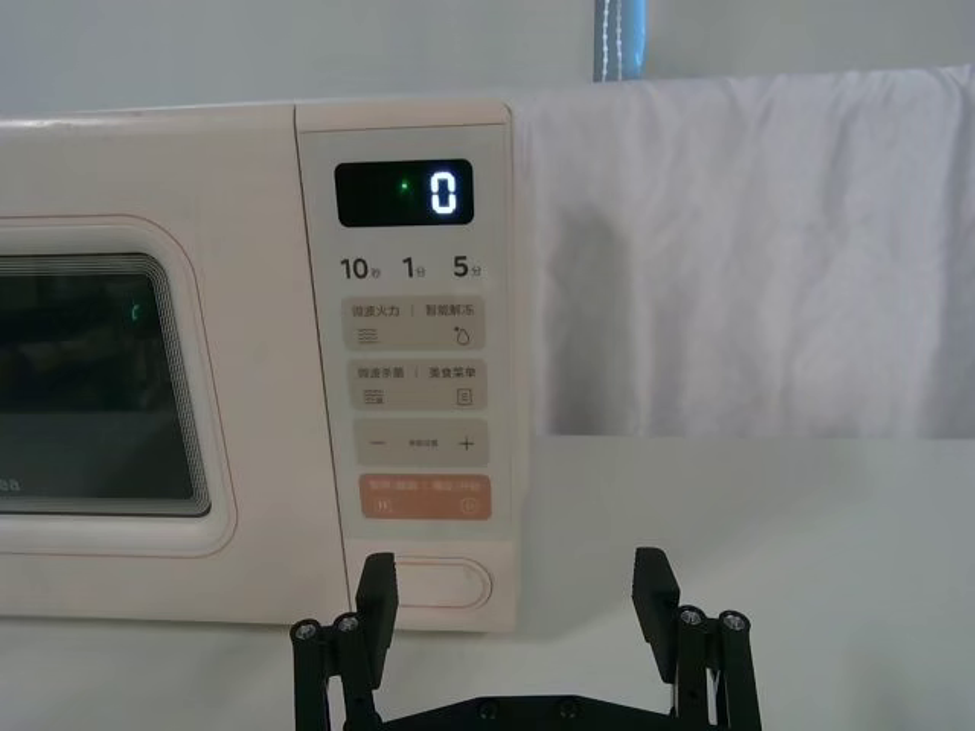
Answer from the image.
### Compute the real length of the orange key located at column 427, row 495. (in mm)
Looks like 59 mm.

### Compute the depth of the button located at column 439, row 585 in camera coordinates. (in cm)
Roughly 28.4 cm.

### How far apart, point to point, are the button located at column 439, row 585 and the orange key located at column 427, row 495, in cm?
They're about 4.9 cm apart.

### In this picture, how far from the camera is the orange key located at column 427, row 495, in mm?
The camera is 269 mm from the orange key located at column 427, row 495.

